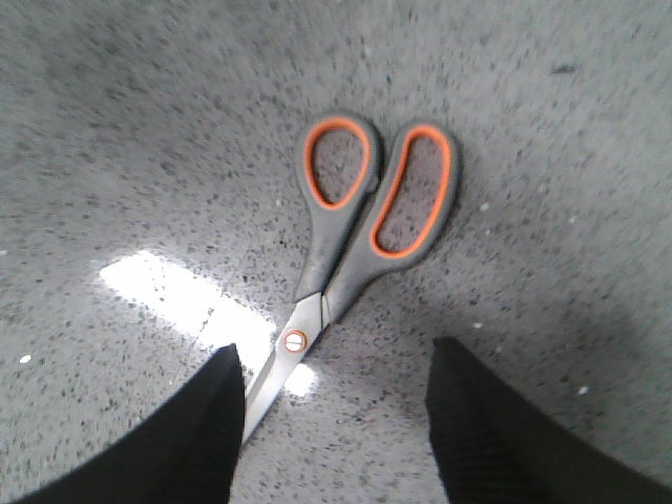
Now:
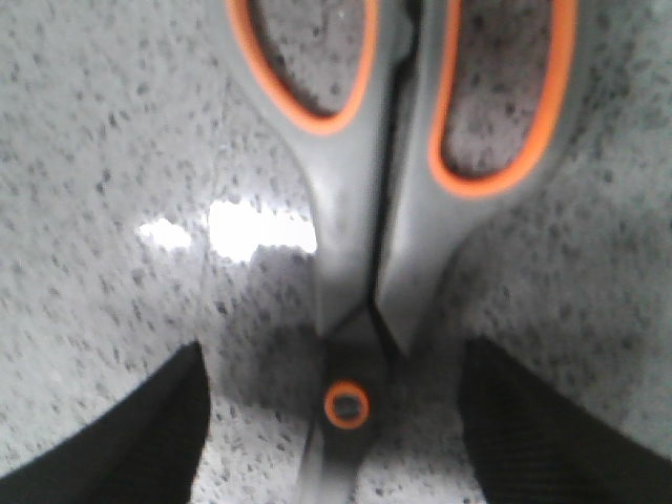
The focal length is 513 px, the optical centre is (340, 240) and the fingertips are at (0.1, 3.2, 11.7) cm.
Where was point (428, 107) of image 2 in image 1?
[375, 214]
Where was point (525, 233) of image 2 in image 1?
[404, 286]
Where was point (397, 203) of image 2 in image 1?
[349, 251]
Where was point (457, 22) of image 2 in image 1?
[397, 182]
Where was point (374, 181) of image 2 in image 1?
[342, 237]
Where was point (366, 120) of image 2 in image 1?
[347, 210]
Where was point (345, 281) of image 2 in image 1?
[314, 279]
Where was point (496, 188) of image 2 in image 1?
[394, 257]
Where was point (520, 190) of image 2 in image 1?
[404, 260]
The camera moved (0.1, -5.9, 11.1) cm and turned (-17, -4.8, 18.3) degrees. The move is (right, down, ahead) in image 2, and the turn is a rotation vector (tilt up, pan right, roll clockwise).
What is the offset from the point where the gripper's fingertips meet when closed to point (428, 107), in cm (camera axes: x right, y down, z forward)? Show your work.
In image 1: (375, 214)
Lens distortion: small
Without the rotation = (375, 214) rotated by (17, 4.8, -18.3) degrees = (386, 38)
Shift in y = 38 - 107 = -69 px
Pixels from centre = 38 - 240 = -202 px
Depth = (focal length × move down - pixels from centre × move ahead) / shift = (513 × (-5.9) - (-202) × 11.1) / (-69) = (-3026.7 - (-2242.2)) / (-69) = -784.5 / (-69) = 11.4 cm
Right of the camera = (x - centre x) × depth / focal length = (428 - 340) × 11.4 / 513 = 2.0 cm
Down from the camera = (y - centre y) × depth / focal length = (107 - 240) × 11.4 / 513 = -3.0 cm
From the fingertips = (right, down, depth) - fingertips = (2.0, -3.0, 11.4) - (0.1, 3.2, 11.7) = (1.9, -6.2, -0.3) cm
Between the fingers? no
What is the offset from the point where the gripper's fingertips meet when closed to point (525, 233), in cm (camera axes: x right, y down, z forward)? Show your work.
In image 1: (404, 286)
Lens distortion: small
Without the rotation = (404, 286) rotated by (17, 4.8, -18.3) degrees = (437, 103)
Shift in y = 103 - 233 = -130 px
Pixels from centre = 103 - 240 = -137 px
Depth = (focal length × move down - pixels from centre × move ahead) / shift = (513 × (-5.9) - (-137) × 11.1) / (-130) = (-3026.7 - (-1520.7)) / (-130) = -1506 / (-130) = 11.6 cm
Right of the camera = (x - centre x) × depth / focal length = (525 - 340) × 11.6 / 513 = 4.2 cm
Down from the camera = (y - centre y) × depth / focal length = (233 - 240) × 11.6 / 513 = -0.2 cm
From the fingertips = (right, down, depth) - fingertips = (4.2, -0.2, 11.6) - (0.1, 3.2, 11.7) = (4.1, -3.4, -0.1) cm
Between the fingers? no
